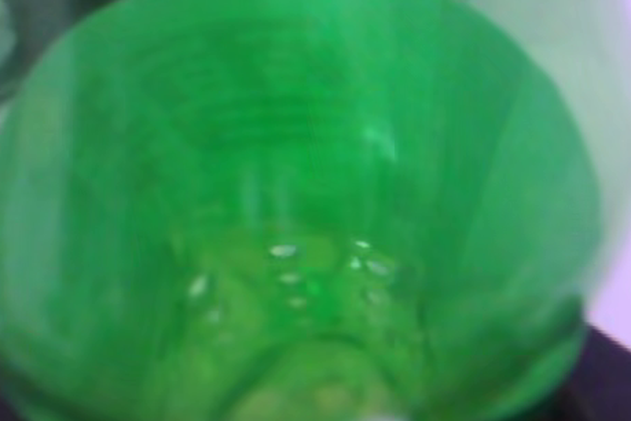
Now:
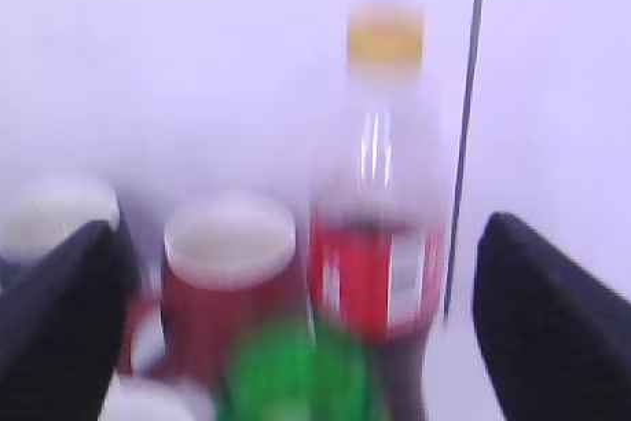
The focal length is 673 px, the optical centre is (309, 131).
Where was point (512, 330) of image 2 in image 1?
on the gripper
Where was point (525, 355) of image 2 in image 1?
on the gripper
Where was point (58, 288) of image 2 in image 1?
on the gripper
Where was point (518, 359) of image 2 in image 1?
on the gripper
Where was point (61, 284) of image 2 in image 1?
on the gripper
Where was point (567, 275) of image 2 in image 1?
on the gripper
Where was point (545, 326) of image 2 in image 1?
on the gripper
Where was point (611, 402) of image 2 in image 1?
on the gripper
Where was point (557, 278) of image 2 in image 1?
on the gripper
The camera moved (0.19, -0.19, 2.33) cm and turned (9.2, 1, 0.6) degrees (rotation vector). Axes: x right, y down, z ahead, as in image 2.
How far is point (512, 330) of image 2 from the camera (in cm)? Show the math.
Same point in image 1: it moves with the camera, so can't triangulate
Depth by eye ≈ 10.4 cm
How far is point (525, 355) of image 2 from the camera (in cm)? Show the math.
Same point in image 1: it moves with the camera, so can't triangulate
Depth by eye ≈ 9.9 cm
